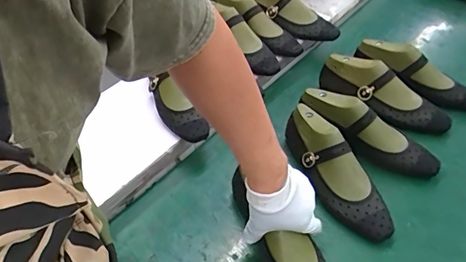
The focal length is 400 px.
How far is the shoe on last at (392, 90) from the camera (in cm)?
89.1
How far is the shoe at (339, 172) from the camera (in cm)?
73.8
